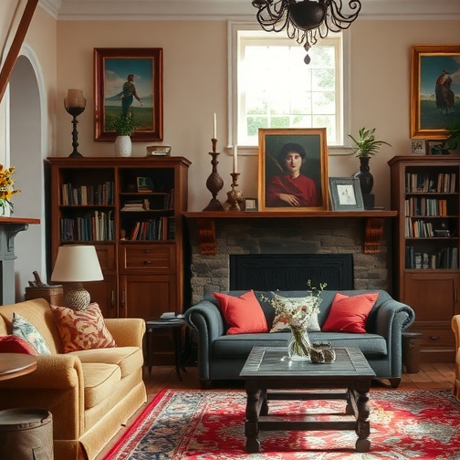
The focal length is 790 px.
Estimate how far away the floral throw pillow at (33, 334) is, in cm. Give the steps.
Endpoints: (11, 319), (50, 353)
Physical span ≈ 33.0 cm
Span in the image = √((50 - 11)² + (353 - 319)²) = 52 px
Depth = focal length · physical span / span in the image = 790 · 33.0 / 52 = 501.3 cm
